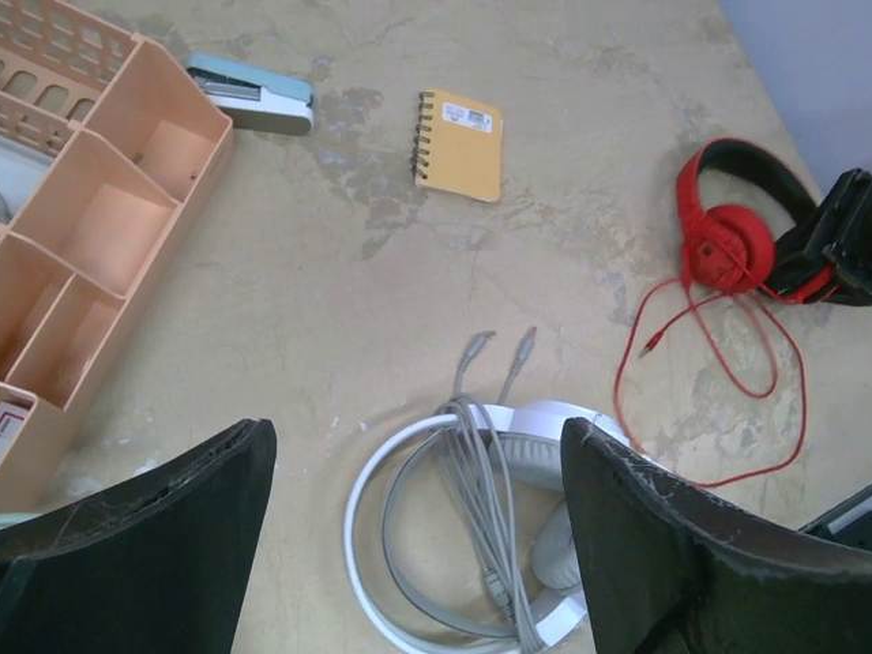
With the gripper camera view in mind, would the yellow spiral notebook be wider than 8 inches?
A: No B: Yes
A
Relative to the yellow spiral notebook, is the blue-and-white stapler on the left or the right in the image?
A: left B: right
A
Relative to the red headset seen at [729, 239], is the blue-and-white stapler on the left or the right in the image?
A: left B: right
A
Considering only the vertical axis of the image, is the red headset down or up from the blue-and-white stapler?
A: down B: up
A
